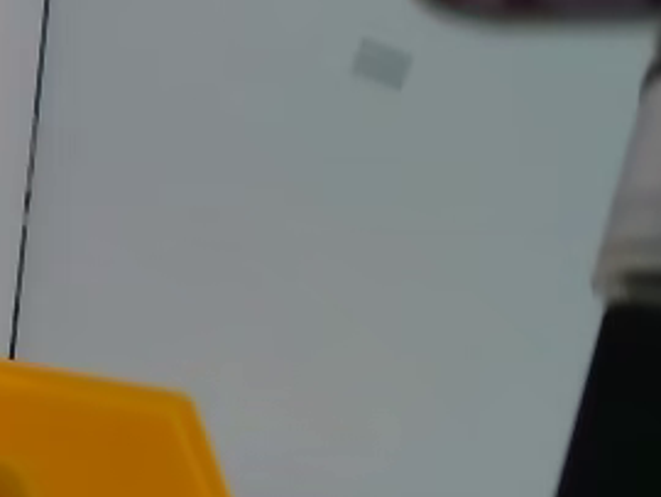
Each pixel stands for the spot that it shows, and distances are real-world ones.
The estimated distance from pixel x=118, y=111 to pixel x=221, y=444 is 7.8 inches.
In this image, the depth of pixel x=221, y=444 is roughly 33.1 inches.
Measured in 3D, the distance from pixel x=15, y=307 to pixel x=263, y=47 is 8.3 inches.
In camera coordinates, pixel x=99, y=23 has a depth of 33.4 inches.
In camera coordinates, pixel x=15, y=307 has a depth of 34.2 inches.
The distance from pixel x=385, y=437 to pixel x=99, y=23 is 11.2 inches.
